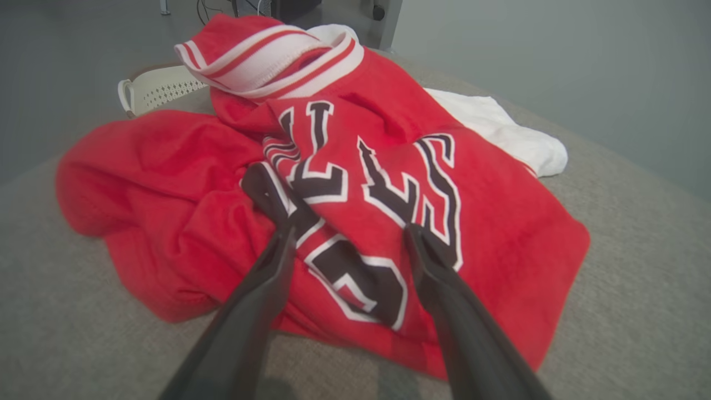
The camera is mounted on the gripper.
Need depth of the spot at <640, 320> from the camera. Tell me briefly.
Depth: 129 millimetres.

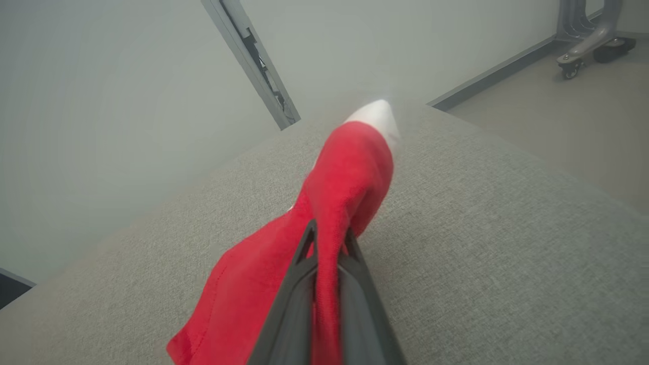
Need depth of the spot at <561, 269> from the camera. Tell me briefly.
Depth: 148 millimetres.

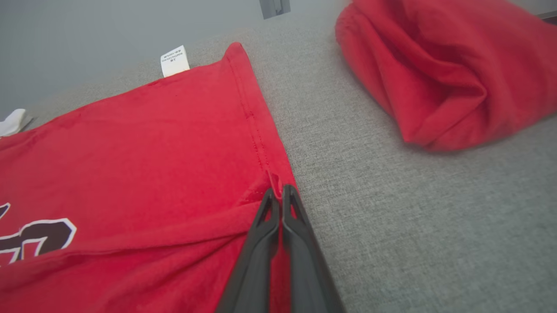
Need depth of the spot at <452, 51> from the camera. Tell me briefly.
Depth: 105 millimetres.

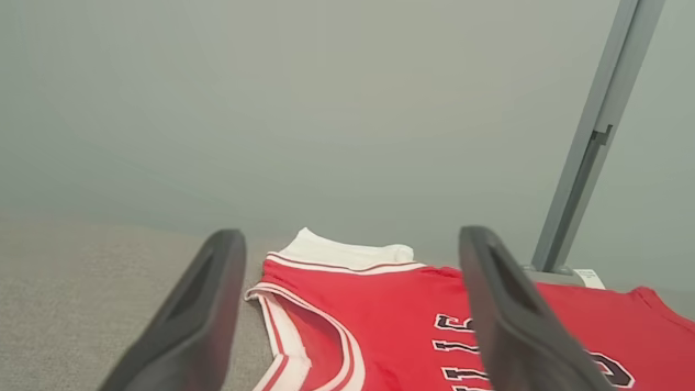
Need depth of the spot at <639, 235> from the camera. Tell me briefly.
Depth: 939 millimetres.

